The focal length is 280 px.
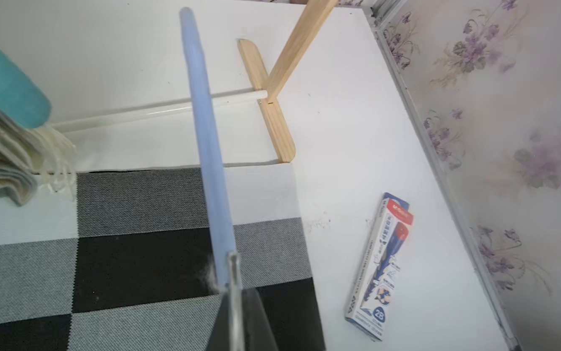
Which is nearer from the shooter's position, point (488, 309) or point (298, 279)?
point (298, 279)

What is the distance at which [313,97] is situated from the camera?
0.508 meters

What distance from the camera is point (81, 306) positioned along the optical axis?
0.965 feet

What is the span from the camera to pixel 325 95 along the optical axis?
52.1 centimetres

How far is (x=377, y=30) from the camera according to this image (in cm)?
66.6

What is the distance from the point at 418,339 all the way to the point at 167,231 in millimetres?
371

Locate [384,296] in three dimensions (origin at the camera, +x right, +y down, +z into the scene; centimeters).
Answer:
(13.7, 15.1, 42.9)

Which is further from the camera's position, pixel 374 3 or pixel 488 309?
pixel 374 3

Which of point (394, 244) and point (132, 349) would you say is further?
point (394, 244)

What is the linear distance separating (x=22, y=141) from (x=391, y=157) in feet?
1.707

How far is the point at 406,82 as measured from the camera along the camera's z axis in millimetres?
686

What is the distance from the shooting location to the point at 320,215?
1.460 feet

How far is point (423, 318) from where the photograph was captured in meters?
0.460

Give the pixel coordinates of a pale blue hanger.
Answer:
(205,137)

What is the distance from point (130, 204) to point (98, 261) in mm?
68

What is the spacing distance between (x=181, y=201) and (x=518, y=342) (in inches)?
24.24

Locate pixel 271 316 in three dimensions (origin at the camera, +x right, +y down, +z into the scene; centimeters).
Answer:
(-1.4, 16.0, 37.1)

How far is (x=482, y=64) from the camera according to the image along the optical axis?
0.550 m
